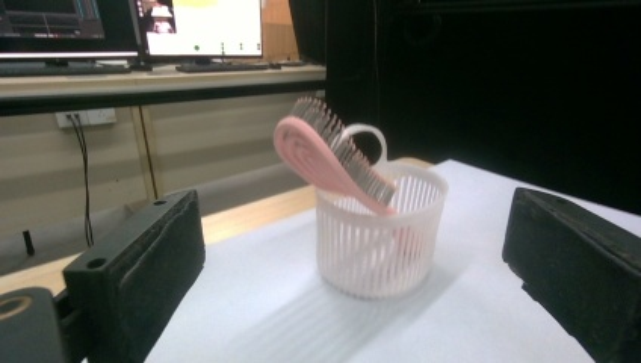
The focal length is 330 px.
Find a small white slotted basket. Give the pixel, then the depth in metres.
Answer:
(380,232), 0.263 metres

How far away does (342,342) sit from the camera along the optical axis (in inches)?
10.21

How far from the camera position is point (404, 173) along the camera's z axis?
0.368 meters

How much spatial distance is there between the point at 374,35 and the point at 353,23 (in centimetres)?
12.1

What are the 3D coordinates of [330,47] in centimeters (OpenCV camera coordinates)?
(3.7, -54.3, 132.9)

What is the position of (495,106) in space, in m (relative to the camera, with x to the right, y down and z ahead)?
(0.669, -0.288, 1.256)

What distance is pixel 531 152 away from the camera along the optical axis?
1.187 meters

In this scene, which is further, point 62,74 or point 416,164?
point 62,74

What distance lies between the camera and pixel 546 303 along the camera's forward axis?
0.258 feet

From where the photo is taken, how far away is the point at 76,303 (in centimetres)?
5.6

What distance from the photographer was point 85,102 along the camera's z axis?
845mm

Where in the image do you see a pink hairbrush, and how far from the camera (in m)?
[325,155], 0.214 m

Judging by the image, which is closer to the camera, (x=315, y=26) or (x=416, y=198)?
(x=416, y=198)

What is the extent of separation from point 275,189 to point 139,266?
1987 millimetres

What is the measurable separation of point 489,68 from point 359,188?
125.7 cm

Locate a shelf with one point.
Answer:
(230, 77)

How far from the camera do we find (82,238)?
4.792 ft

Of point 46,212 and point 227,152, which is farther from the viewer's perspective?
point 227,152

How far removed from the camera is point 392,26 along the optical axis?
1.448m

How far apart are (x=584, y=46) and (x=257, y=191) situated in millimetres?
1629
